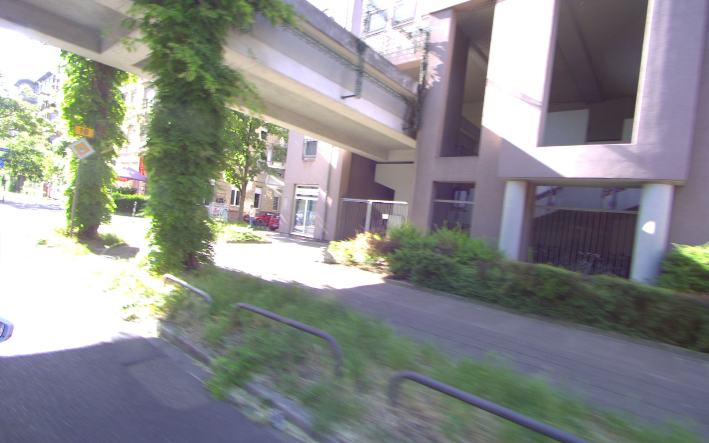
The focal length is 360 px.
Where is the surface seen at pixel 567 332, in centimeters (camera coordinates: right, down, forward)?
(326, 149, 560)

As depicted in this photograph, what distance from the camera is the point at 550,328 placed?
574 centimetres

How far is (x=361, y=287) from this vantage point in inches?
294

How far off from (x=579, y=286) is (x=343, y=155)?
13.0 metres

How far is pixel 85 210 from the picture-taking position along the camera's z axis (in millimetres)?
9828

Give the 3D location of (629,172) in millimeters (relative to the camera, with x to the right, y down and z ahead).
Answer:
(6083, -1267, 8095)

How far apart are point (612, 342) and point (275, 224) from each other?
24606 mm

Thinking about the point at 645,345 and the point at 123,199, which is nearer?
the point at 645,345

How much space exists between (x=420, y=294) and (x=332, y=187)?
11228 millimetres

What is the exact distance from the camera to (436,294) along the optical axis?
7.46 meters

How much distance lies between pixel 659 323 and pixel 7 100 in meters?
39.9

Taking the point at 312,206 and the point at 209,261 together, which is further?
the point at 312,206

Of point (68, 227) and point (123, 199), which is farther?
point (123, 199)

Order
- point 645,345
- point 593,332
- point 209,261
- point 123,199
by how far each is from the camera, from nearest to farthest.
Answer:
point 645,345 < point 593,332 < point 209,261 < point 123,199

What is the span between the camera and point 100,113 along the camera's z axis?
9.72 meters

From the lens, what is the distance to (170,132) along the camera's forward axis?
6055 mm

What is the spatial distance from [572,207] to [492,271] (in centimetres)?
555

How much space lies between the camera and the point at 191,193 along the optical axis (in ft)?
21.2

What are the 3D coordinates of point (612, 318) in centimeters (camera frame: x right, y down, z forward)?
(411, 135, 584)

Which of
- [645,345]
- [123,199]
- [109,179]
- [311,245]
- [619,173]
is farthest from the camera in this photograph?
[123,199]

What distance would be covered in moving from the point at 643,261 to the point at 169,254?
967 cm

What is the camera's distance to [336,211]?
17.6m

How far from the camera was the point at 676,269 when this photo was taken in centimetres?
733
